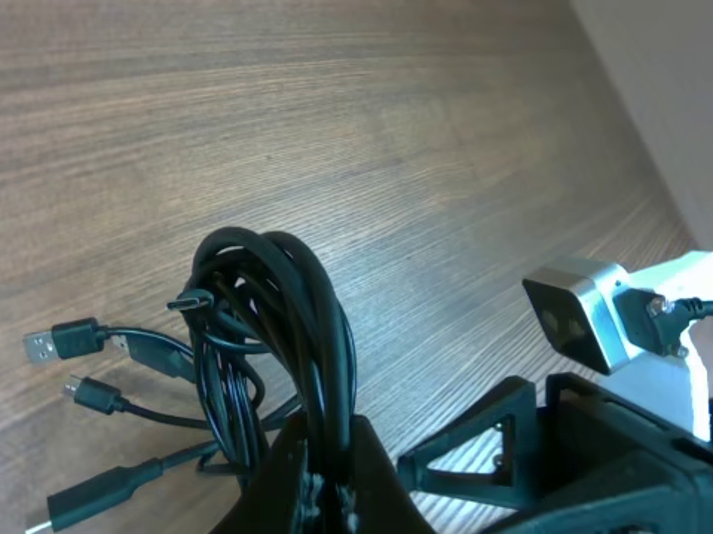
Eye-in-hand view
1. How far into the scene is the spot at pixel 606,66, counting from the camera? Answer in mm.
782 mm.
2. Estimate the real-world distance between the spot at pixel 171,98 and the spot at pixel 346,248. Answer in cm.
15 cm.
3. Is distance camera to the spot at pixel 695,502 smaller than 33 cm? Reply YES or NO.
YES.
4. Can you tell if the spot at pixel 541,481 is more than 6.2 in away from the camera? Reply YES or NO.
YES.
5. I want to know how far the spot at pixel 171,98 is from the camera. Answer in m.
0.29 m.
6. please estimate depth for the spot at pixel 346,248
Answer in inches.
13 in.
